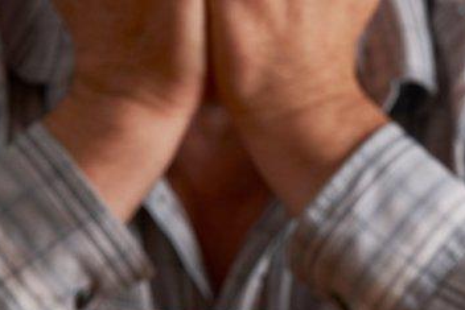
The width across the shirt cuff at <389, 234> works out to 0.07m.
